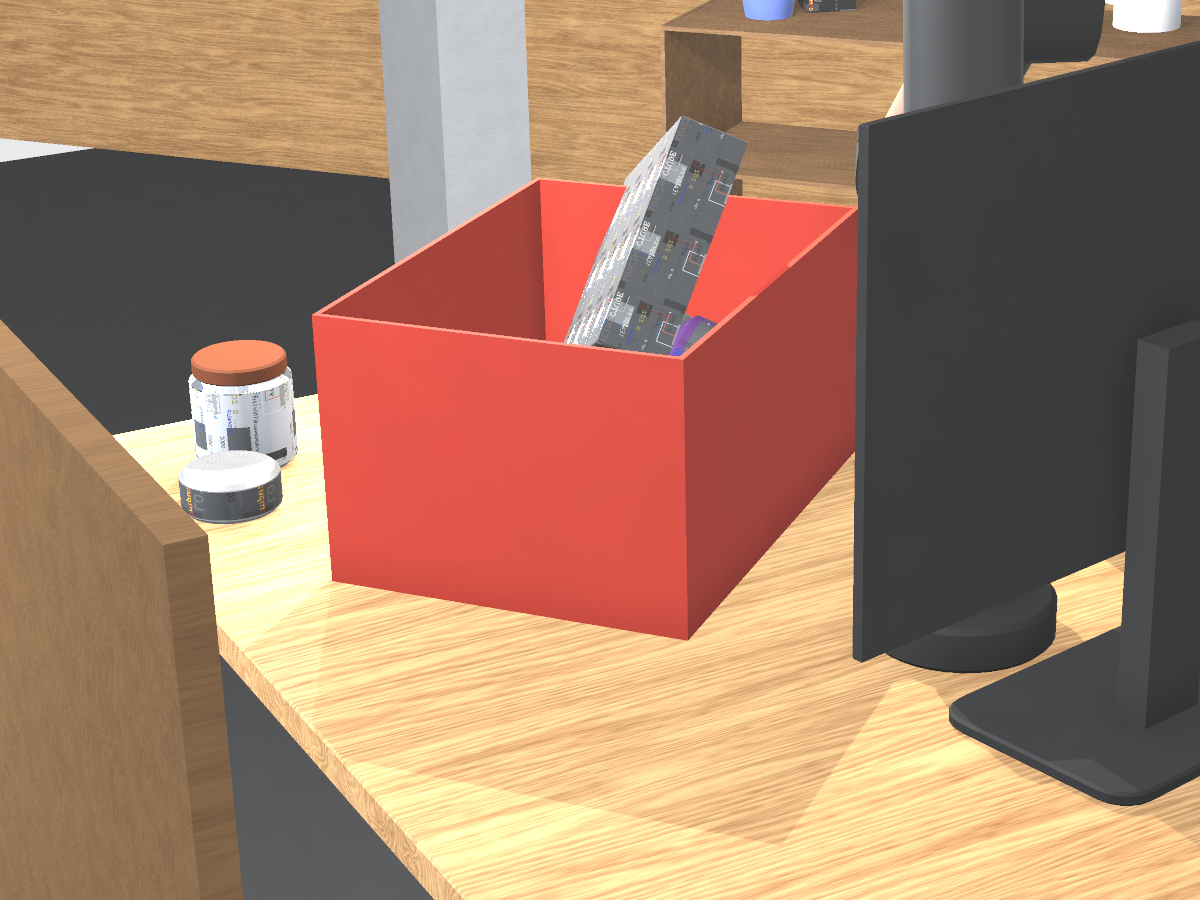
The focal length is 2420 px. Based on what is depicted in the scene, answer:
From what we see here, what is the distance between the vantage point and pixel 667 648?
5.821 ft

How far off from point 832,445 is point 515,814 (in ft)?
1.982

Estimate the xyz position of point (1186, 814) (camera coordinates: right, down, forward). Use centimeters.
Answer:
(37.2, 23.1, 153.7)

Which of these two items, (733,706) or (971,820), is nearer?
(971,820)

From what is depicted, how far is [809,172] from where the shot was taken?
10.508 ft

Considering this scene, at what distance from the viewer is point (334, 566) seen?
1.893 metres

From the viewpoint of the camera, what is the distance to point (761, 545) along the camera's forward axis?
75.36 inches

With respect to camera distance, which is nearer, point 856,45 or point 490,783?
point 490,783

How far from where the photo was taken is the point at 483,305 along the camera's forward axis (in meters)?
2.076

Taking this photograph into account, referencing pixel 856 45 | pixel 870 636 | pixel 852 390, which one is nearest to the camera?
pixel 870 636

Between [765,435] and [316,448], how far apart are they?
1.538ft

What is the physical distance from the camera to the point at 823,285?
1.976 m

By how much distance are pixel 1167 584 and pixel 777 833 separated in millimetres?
308

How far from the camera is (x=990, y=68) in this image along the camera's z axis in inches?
64.37

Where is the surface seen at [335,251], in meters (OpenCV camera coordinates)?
(-0.606, -0.455, 5.552)

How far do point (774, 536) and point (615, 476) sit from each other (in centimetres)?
22.8

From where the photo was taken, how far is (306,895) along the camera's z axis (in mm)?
3025
